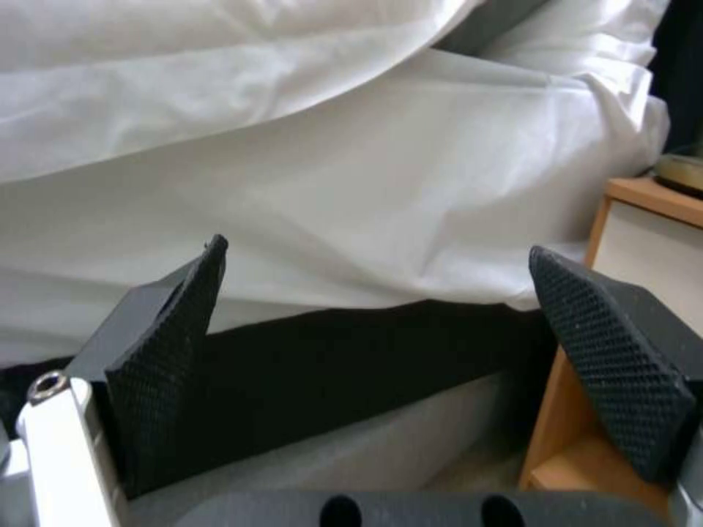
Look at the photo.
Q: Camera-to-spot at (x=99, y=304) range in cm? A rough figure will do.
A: about 24 centimetres
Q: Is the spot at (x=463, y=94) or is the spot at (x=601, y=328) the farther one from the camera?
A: the spot at (x=463, y=94)
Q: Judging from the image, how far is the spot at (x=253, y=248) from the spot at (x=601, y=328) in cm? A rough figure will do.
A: about 24 centimetres
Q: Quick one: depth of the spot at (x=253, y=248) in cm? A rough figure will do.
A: about 28 centimetres
